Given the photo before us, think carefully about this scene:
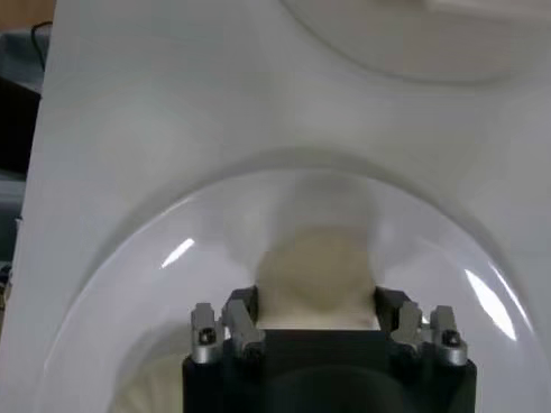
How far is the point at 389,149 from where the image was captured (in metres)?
0.269

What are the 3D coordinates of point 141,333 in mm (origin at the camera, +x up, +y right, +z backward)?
(-83, -87, -245)

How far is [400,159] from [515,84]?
0.113 m

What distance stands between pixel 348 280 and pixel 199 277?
100 mm

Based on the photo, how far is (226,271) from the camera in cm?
25.2

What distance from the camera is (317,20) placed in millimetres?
285

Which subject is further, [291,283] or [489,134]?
[489,134]

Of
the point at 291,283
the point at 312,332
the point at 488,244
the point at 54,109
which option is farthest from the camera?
the point at 54,109

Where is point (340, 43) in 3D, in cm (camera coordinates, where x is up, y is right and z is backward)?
(12.6, 5.0, -28.1)

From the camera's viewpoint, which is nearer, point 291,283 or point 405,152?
point 291,283

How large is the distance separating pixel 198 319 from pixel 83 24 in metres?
0.257

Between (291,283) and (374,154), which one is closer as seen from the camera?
(291,283)

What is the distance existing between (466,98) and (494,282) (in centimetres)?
13.9

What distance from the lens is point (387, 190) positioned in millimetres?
238

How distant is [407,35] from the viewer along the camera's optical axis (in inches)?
11.05

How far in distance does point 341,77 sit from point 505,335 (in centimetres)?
21.6

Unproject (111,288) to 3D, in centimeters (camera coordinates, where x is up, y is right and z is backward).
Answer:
(-5.2, -10.3, -23.9)

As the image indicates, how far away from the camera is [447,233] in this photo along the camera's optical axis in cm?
23.7

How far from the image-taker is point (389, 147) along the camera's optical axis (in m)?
0.269

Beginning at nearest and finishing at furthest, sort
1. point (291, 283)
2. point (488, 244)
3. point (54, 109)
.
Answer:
point (291, 283)
point (488, 244)
point (54, 109)

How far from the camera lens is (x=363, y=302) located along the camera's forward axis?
22.4 centimetres

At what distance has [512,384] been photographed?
0.771 feet

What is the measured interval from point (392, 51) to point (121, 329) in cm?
27.7
